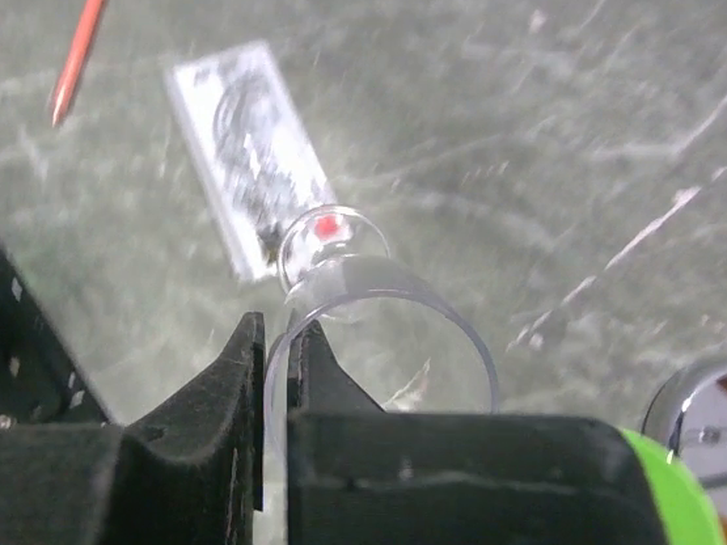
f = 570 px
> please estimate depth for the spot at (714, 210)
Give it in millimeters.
441 millimeters.
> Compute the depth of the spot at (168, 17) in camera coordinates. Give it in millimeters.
426 millimeters.
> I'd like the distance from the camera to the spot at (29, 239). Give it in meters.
0.368 meters.
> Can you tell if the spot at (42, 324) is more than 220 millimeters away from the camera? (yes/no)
Yes.
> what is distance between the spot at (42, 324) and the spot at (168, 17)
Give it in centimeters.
25.1 centimeters.
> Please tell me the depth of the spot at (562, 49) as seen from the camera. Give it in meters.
0.464 meters.
